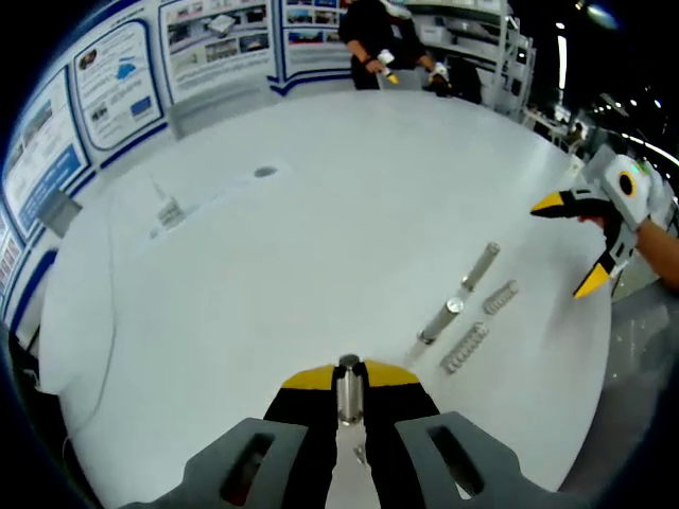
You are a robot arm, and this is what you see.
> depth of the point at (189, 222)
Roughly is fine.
about 27 centimeters
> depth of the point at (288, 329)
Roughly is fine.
about 18 centimeters
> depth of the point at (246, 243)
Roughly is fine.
about 24 centimeters
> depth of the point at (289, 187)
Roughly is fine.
about 31 centimeters
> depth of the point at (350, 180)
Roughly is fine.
about 32 centimeters
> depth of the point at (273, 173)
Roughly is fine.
about 34 centimeters
